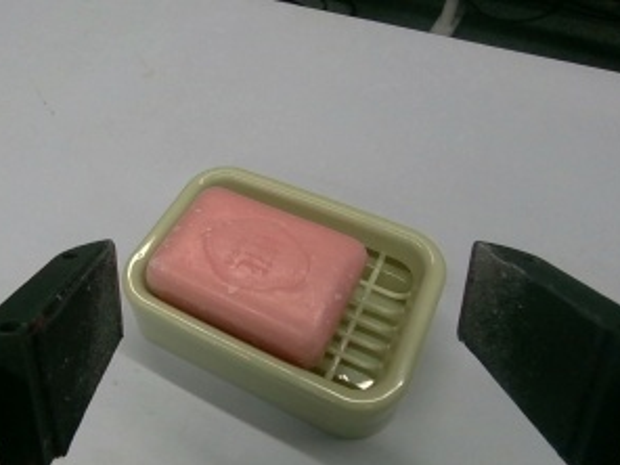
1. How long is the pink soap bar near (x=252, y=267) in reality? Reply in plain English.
That's around 7.5 cm.
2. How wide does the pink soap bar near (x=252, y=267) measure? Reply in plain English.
Looks like 5.3 cm.
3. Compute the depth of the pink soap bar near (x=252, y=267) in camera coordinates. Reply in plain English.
The camera is 17.5 cm from the pink soap bar near (x=252, y=267).
